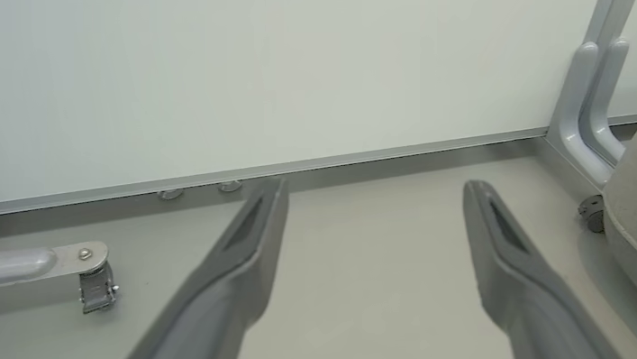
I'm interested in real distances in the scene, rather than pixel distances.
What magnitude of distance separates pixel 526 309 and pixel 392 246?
576mm

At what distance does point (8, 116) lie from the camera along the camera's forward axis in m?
0.53

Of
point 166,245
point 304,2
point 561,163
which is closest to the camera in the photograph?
point 304,2

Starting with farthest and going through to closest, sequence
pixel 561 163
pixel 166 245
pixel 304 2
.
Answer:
pixel 561 163, pixel 166 245, pixel 304 2

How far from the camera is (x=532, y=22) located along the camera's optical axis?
1.944 ft

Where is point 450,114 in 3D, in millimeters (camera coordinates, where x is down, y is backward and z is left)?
(-102, -667, -206)

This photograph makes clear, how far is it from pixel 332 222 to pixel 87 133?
0.35m

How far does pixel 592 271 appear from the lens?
0.59 metres

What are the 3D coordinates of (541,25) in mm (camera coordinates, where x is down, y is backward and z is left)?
(-223, -599, -321)

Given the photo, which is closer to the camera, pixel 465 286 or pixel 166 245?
pixel 465 286

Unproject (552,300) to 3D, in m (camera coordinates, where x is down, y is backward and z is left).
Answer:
(0.020, -0.070, -0.039)

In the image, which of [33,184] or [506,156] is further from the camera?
[506,156]

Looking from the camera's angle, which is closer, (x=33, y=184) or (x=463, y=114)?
(x=33, y=184)

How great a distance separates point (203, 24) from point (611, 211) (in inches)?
21.40

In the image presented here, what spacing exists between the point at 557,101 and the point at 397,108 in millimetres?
290

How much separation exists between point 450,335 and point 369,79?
35.0cm

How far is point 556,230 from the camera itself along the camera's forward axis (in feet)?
2.14

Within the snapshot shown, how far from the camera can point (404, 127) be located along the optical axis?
0.67 metres

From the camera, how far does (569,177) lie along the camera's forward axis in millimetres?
743

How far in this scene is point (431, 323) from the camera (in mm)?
543

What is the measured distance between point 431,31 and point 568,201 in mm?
381

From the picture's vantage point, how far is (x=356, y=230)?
664 mm

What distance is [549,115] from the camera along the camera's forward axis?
28.14 inches
